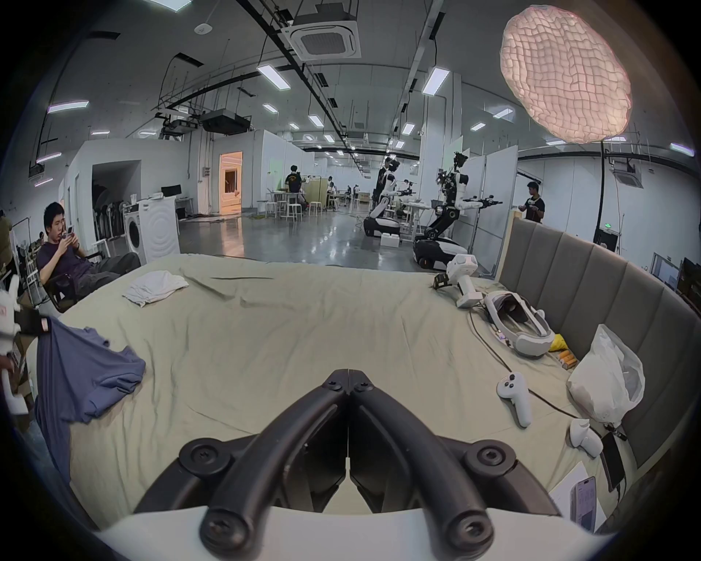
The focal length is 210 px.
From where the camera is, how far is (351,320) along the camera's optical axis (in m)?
0.56

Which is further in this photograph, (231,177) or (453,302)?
(231,177)

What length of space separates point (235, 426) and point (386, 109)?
796.4 centimetres

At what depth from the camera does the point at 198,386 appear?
0.956ft

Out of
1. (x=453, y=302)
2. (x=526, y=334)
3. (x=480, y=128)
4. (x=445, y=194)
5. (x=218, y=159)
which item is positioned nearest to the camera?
(x=526, y=334)

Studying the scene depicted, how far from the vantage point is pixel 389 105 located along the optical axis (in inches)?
201.70

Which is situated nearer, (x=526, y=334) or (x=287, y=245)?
(x=526, y=334)

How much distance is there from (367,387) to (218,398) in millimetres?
354

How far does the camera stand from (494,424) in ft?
0.86

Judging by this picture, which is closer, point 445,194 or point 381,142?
point 445,194

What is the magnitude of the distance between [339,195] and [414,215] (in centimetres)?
320.1

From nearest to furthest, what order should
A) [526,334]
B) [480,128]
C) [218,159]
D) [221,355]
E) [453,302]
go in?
[221,355] → [526,334] → [453,302] → [480,128] → [218,159]

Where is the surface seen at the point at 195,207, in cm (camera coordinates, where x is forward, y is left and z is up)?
(542.4, 521.5, 246.8)

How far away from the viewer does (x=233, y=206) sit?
245.14 inches

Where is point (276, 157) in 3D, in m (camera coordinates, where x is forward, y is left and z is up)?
(5.965, 2.511, 4.196)

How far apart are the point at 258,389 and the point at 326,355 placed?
16.3 cm

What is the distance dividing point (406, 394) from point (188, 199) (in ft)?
26.20

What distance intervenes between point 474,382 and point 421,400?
141mm

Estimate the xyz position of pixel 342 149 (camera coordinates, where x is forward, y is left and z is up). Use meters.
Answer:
(5.918, 0.265, 4.303)

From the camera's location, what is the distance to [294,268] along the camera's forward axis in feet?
2.86

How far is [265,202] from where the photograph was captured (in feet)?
18.99

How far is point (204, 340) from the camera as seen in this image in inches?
15.96

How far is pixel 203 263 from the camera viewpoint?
2.823 feet
